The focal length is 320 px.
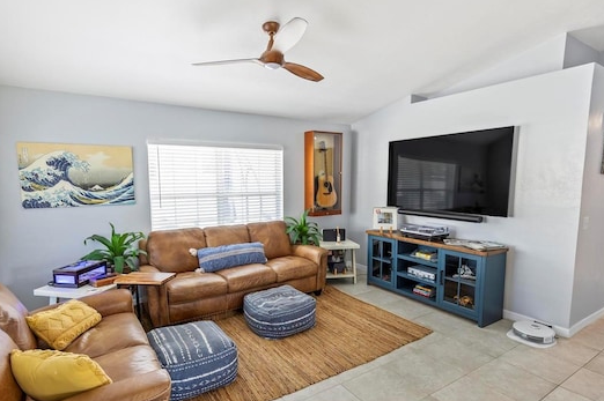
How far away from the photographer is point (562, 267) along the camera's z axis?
3.00 meters

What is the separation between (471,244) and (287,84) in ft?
8.64

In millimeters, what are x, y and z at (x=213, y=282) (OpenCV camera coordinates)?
(-909, 845, 3210)

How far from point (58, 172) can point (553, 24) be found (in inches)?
192

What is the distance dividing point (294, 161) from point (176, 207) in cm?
186

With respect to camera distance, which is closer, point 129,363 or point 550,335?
point 129,363

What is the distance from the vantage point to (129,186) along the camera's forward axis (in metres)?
3.58

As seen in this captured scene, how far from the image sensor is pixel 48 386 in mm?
1248

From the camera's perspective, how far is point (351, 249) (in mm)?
4620

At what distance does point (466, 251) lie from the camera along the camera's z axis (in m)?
3.23

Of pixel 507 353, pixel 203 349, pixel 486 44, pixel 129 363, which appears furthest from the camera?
pixel 486 44

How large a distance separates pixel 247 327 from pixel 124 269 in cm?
134

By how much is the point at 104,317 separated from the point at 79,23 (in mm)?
2118

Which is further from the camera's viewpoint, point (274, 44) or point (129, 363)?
point (274, 44)

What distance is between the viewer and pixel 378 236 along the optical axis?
421 centimetres

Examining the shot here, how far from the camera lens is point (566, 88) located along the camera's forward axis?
9.77 feet

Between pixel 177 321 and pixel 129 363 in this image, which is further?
pixel 177 321

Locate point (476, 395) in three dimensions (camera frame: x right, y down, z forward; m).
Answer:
(1.18, 1.33, 2.14)

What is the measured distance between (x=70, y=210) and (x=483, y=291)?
4.26 m

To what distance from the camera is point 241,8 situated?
2.28 metres

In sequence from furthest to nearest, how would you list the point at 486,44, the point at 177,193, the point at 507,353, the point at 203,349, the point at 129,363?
1. the point at 177,193
2. the point at 486,44
3. the point at 507,353
4. the point at 203,349
5. the point at 129,363

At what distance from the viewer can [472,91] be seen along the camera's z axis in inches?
143

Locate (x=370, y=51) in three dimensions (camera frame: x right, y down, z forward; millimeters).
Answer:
(646, -1403, 3091)
